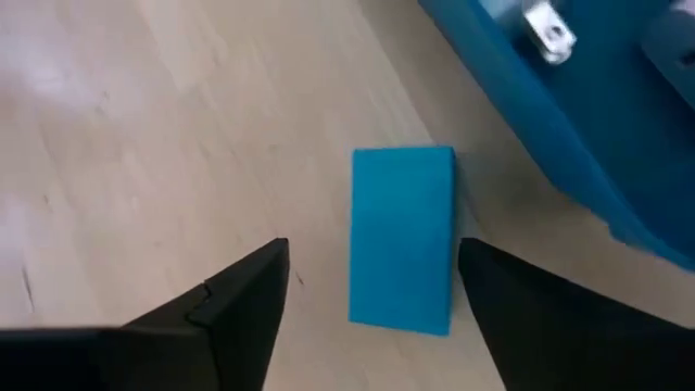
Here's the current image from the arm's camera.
Could a parallel gripper set to 2 cm close around the flat blue block seen at x=402, y=239? True or false?
=> false
What's the distance from my viewpoint to the flat blue block seen at x=402, y=239 (cm)?
=> 11.4
Check the length of the flat blue block seen at x=402, y=239. Use cm.
=> 5.9
